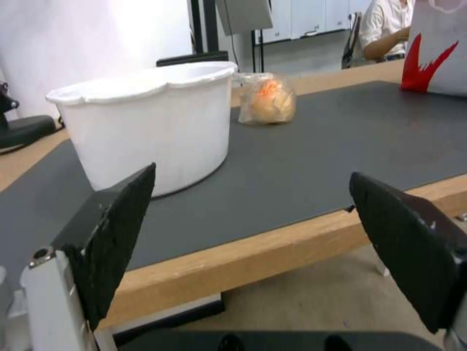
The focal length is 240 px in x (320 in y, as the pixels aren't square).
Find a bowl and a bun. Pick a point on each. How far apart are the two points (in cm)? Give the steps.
Bowl: at (145, 125), depth: about 23.9 cm
Bun: at (267, 100), depth: about 42.2 cm
Difference across the image: about 16.3 cm
Depth difference = 42.2 - 23.9 = 18.3 cm
Distance = sqrt(difference across the image^2 + depth difference^2) = sqrt(16.3^2 + 18.3^2) = 24.5 cm
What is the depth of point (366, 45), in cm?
186.7
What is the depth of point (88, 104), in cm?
23.0
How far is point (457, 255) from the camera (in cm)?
6.9
